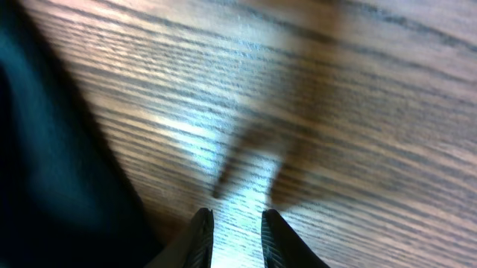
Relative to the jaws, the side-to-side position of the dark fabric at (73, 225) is 7.7 centimeters to the left.
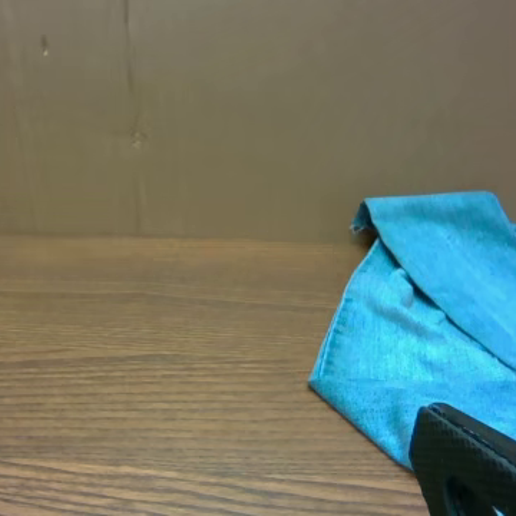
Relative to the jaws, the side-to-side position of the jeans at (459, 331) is 24.3 centimeters to the right.
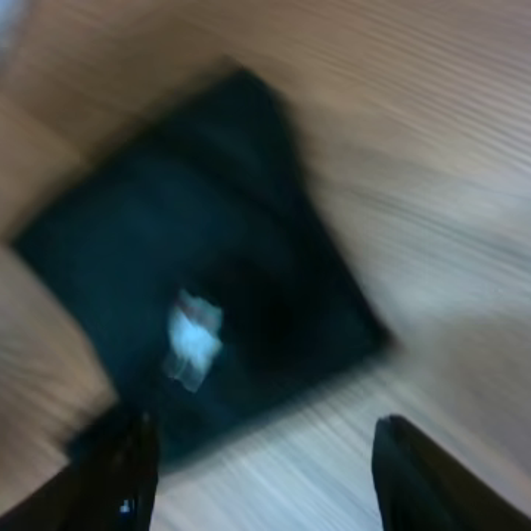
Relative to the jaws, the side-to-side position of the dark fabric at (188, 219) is 4.8 centimeters to the left.
